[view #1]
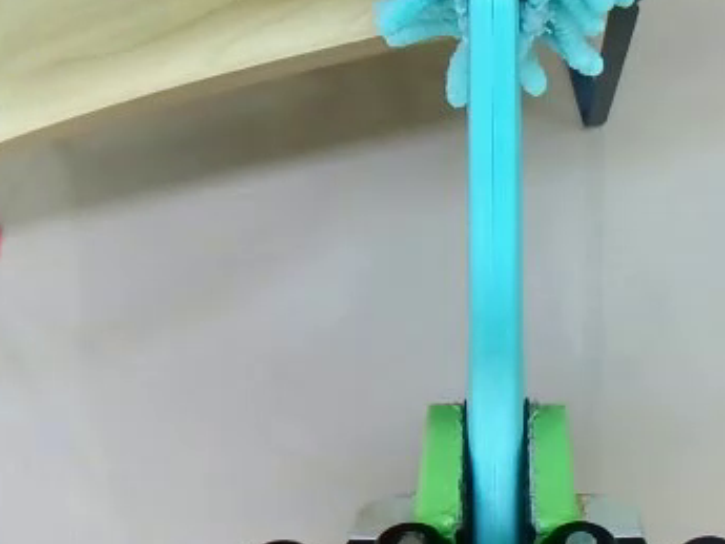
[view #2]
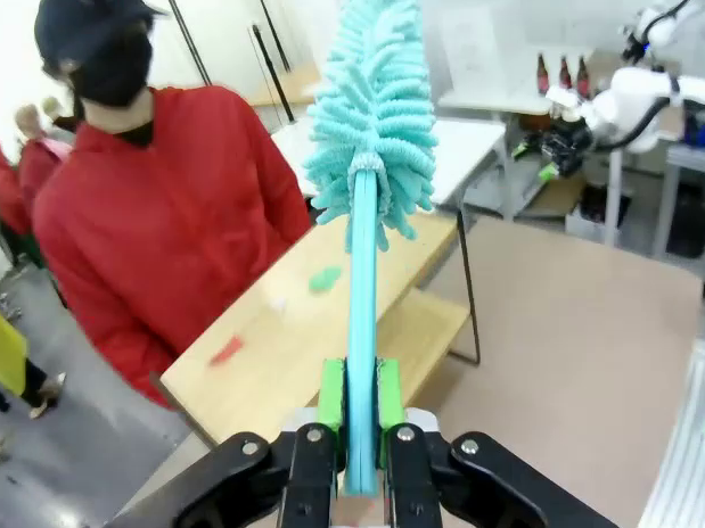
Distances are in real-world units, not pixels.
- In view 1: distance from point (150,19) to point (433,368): 9 inches
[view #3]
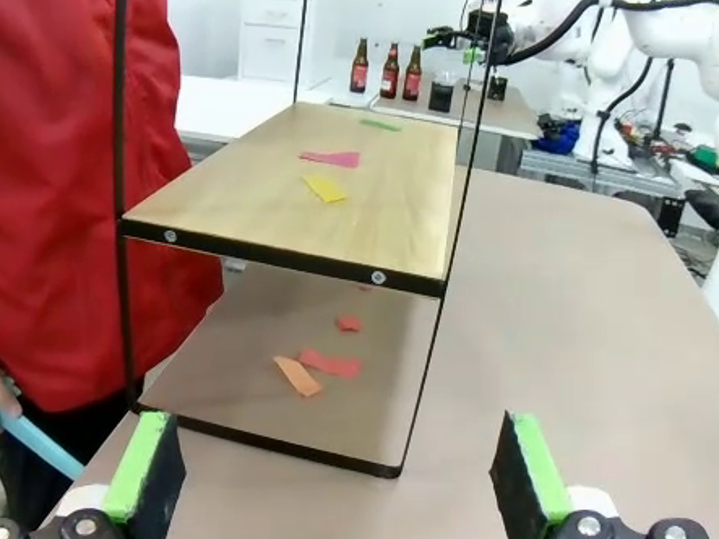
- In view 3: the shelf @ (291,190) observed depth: 16 inches
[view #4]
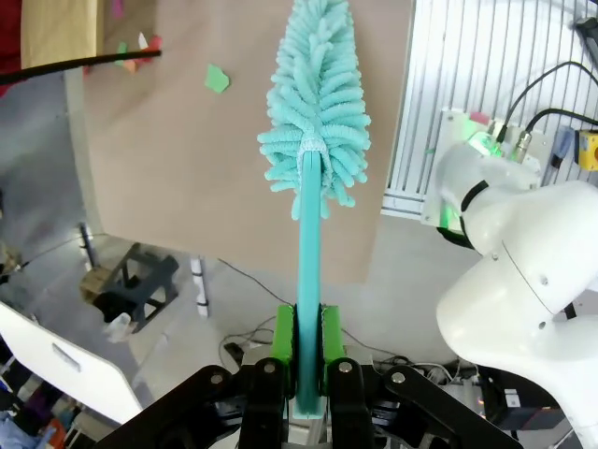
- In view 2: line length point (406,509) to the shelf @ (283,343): 16 inches
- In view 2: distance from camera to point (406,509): 3 inches
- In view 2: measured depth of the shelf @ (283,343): 18 inches
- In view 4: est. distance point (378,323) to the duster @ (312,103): 68 inches
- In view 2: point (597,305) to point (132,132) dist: 36 inches
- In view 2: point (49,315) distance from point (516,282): 163 inches
